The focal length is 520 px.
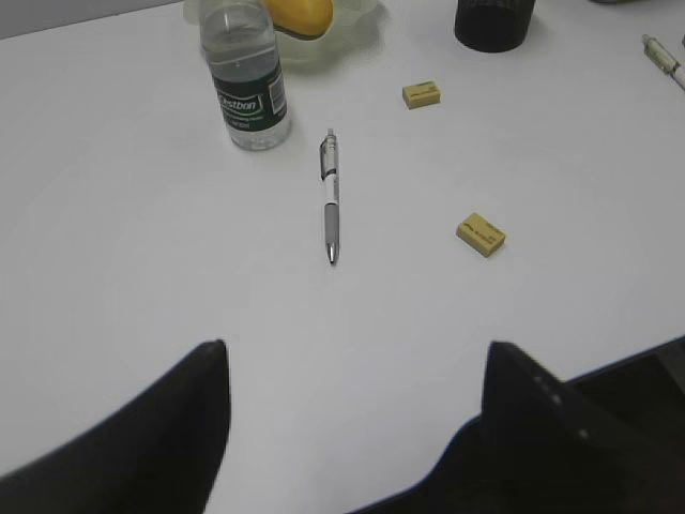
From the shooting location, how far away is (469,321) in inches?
14.99

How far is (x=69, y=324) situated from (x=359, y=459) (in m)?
0.231

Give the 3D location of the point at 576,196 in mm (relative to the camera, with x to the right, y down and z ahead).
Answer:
(196, -35, 446)

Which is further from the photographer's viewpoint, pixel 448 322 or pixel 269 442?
pixel 448 322

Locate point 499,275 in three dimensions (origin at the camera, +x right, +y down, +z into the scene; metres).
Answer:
(0.119, 0.029, 0.402)

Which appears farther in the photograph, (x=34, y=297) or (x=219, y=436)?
(x=34, y=297)

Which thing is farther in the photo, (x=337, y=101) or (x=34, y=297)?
(x=337, y=101)

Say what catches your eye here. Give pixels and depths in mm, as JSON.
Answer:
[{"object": "pen", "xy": [330, 198], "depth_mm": 441}]

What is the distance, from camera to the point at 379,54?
0.568m

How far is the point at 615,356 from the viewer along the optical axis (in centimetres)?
36.3

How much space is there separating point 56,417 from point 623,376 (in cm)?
38.0

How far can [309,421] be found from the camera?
0.342 meters

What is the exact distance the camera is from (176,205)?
45.3 cm

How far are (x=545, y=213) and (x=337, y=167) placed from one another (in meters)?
0.180

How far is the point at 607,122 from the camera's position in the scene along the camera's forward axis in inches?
19.50

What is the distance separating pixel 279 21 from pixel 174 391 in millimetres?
550

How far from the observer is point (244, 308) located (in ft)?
1.286

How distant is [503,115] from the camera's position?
50.7 centimetres
